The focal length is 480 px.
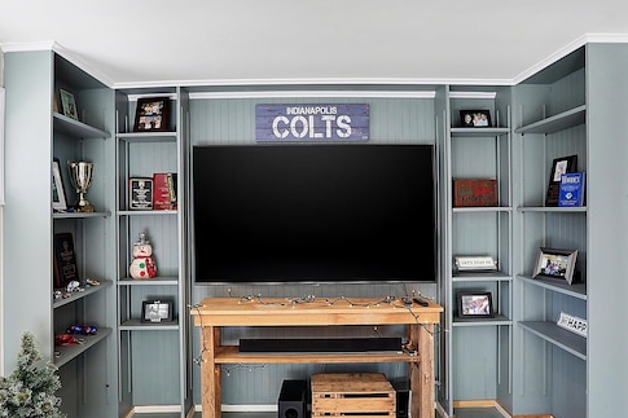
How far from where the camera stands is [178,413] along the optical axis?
3.54m

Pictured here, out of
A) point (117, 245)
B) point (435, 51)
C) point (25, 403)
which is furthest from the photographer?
point (117, 245)

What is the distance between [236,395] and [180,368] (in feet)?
1.57

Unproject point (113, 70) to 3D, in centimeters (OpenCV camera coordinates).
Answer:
(-129, -88, 313)

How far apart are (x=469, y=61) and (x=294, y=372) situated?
2475mm

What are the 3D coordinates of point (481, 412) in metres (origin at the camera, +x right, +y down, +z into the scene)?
(1.24, 1.51, 3.54)

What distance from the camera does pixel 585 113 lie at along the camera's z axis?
107 inches

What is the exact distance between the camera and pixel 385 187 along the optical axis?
3409 millimetres

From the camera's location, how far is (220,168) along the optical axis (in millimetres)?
3405

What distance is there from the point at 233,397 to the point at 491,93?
3.02m

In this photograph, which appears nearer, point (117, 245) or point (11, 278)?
point (11, 278)

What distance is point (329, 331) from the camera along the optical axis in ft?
11.6

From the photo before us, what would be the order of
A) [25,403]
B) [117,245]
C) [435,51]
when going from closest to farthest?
[25,403] → [435,51] → [117,245]

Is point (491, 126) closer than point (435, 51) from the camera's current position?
No

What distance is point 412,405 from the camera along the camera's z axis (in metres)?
3.43

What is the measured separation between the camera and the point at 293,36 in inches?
102

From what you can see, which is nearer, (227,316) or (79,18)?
(79,18)

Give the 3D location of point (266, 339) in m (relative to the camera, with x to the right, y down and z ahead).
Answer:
(-0.32, 0.88, 3.19)

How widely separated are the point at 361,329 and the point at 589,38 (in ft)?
7.61

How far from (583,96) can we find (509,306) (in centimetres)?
151

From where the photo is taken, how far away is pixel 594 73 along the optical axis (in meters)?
2.65

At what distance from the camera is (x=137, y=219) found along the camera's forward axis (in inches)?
142

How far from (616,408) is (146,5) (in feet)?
10.2
